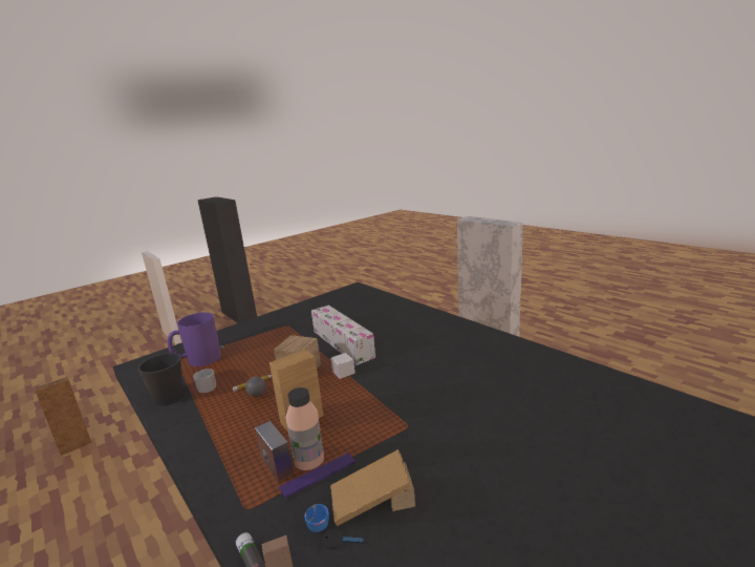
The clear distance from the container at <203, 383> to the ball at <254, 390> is 82 mm.
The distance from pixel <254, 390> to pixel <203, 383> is 118 mm.
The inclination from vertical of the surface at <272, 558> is 1°.
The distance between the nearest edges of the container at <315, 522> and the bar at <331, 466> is 49 mm.
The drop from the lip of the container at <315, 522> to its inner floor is 13 mm.
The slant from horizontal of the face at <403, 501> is 90°.
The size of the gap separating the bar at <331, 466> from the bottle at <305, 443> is 6 mm.
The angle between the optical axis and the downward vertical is 70°.
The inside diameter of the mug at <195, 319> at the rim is 73 mm.
